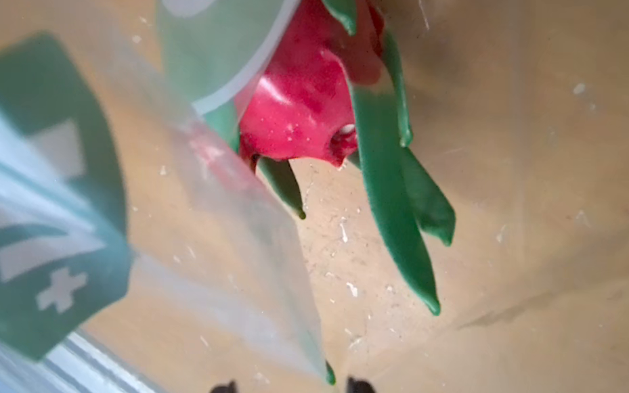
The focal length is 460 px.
If I'm looking through this camera, how far away is point (323, 224)? Reply in plain English.
Measured from the camera, point (323, 224) is 28.6 cm away.
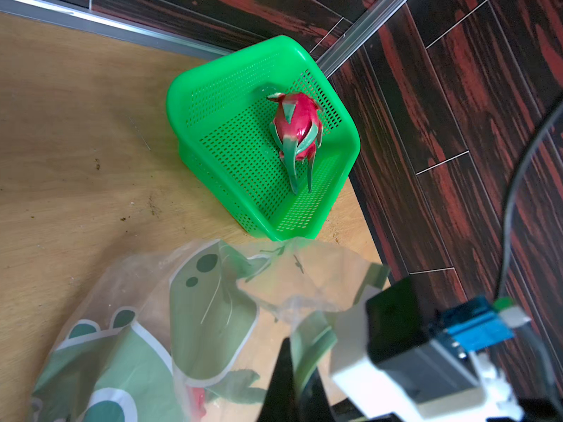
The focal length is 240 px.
If I'm looking through this camera, how far away is point (258, 397)? Reply in plain English.
Measured from the camera, point (258, 397) is 16.0 cm away.
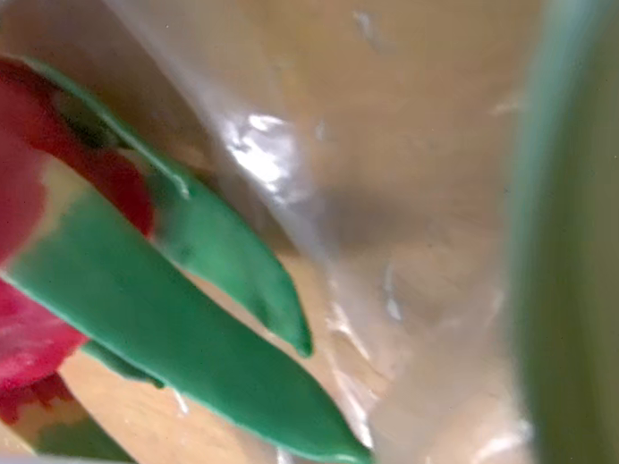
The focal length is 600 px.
If I'm looking through this camera, how far away is point (368, 229)? Reply in plain English.
Measured from the camera, point (368, 229) is 14.1 cm away.
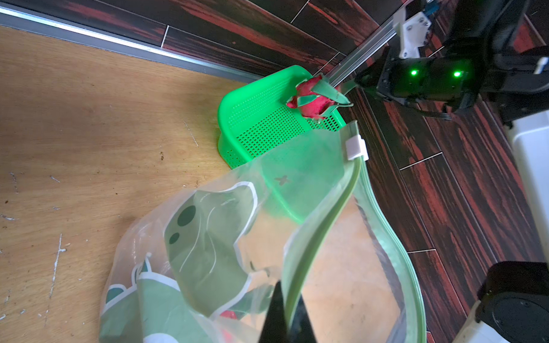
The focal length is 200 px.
If I'm looking through this camera, how far away is point (53, 312)? Reply in plain English.
Measured from the camera, point (53, 312) is 21.5 cm away.
